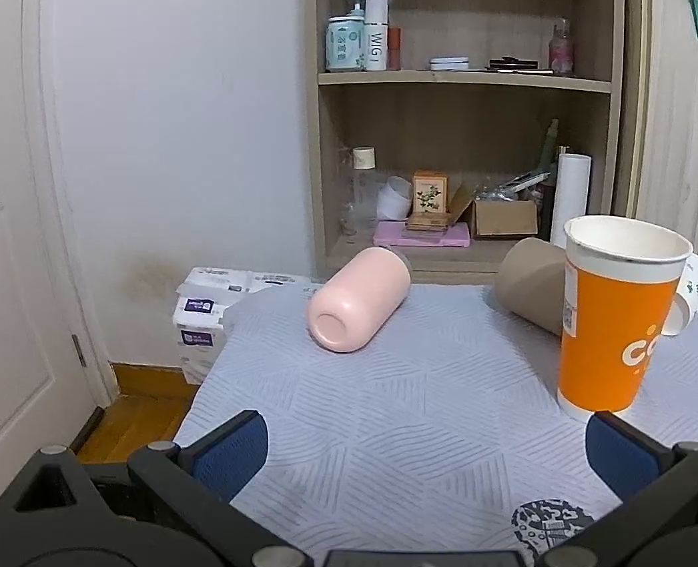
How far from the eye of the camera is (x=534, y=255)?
428mm

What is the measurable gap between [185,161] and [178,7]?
1.300 feet

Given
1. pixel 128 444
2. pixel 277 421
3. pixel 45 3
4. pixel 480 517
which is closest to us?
pixel 480 517

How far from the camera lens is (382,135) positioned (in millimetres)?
1013

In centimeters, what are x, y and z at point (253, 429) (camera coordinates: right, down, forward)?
(-2.7, 4.0, 13.2)

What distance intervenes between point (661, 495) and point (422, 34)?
1.014 m

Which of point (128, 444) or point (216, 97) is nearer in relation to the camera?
point (216, 97)

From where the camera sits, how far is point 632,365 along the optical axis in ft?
0.941

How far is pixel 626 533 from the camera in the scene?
0.058 m

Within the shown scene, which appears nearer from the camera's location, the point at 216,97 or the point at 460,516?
the point at 460,516

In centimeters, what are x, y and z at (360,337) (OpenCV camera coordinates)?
(0.9, 4.4, 40.9)

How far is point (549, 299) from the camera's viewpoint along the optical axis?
1.327ft

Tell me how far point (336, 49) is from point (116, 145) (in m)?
0.773

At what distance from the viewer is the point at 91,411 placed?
141.9 cm

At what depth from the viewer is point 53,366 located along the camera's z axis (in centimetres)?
125.7

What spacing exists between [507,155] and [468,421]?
0.792 metres

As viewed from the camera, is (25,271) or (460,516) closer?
(460,516)

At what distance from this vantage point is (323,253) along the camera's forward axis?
85.8 cm

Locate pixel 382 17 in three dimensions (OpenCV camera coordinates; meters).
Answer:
(0.041, -0.430, 0.726)

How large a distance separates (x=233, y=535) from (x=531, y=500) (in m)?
0.244

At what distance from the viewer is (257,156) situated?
1164 millimetres

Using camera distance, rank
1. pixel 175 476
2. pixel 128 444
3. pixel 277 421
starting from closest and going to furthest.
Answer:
1. pixel 175 476
2. pixel 277 421
3. pixel 128 444

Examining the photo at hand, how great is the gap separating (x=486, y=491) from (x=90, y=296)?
1449 millimetres
